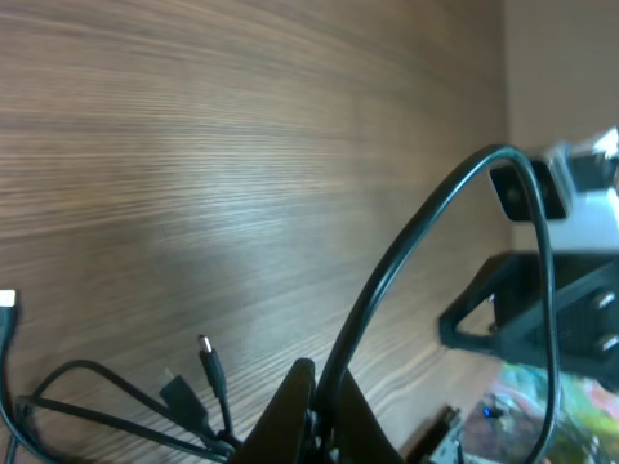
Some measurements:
distance camera to pixel 74,87 = 234 mm
farther target (pixel 295,108, pixel 373,34) = Pixel 373,34
camera proximity pixel 267,66 vs pixel 384,59 = Pixel 267,66
front-most of pixel 388,391, pixel 150,54 = Pixel 150,54
Euclidean pixel 150,54–pixel 388,391 = 423 mm
real distance pixel 267,66 to pixel 74,87 = 156 mm
